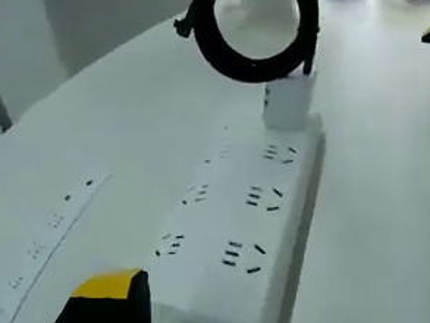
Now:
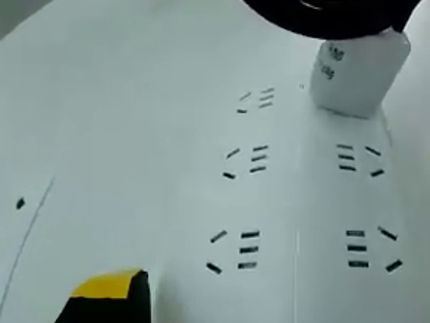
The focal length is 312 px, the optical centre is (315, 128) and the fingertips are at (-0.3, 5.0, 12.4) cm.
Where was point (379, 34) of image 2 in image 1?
[290, 77]
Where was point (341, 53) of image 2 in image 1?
[269, 91]
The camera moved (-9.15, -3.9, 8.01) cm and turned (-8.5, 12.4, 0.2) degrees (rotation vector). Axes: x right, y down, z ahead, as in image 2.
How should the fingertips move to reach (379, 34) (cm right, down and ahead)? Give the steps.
In image 1: (290, 77)
Lens distortion: small
Without the rotation = (290, 77) rotated by (8.5, -12.4, -0.2) degrees = (217, 25)
Shift in x = 217 - 379 = -162 px
Pixels from centre = 217 - 315 = -98 px
Depth = (focal length × move right - pixels from centre × move ahead) / shift = (312 × (-9.15) - (-98) × 8.01) / (-162) = (-2854.8 - (-784.98)) / (-162) = -2069.82 / (-162) = 12.8 cm
Right of the camera ≈ 2.7 cm
Down from the camera ≈ -4.0 cm
From the fingertips = (right, down, depth) - fingertips = (2.7, -4.0, 12.8) - (-0.3, 5.0, 12.4) = (3.0, -9.0, 0.4) cm
Between the fingers? no
